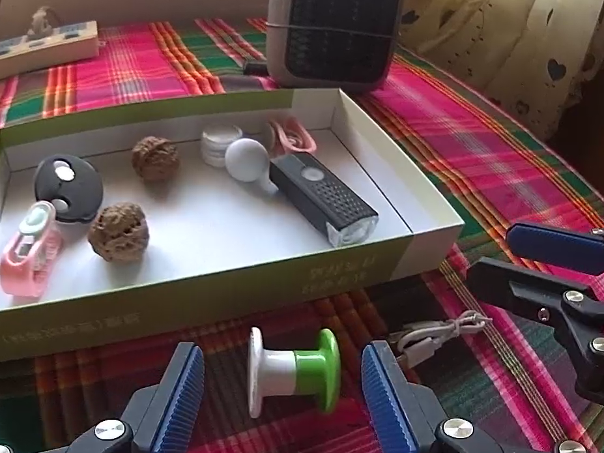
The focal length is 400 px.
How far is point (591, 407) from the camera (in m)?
0.159
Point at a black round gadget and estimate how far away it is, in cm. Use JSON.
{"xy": [68, 189], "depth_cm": 19.1}
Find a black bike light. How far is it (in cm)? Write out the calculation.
Position in the image: (324, 204)
Endpoints: (303, 215), (339, 179)
Apparent size = √((339 − 303)² + (215 − 179)²) = 51 px
Real size ≈ 2.8 cm
Depth = focal length × real size ÷ apparent size = 400 × 2.8 ÷ 51 = 22.0 cm
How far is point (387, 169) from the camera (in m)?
0.241
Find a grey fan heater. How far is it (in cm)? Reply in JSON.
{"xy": [334, 25], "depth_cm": 29.7}
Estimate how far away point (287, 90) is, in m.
0.260
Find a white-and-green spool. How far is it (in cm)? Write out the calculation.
Position in the image: (293, 371)
Endpoints: (247, 372), (341, 372)
Apparent size = 341 − 247 = 94 px
Real size ≈ 3.3 cm
Depth = focal length × real size ÷ apparent size = 400 × 3.3 ÷ 94 = 14.0 cm
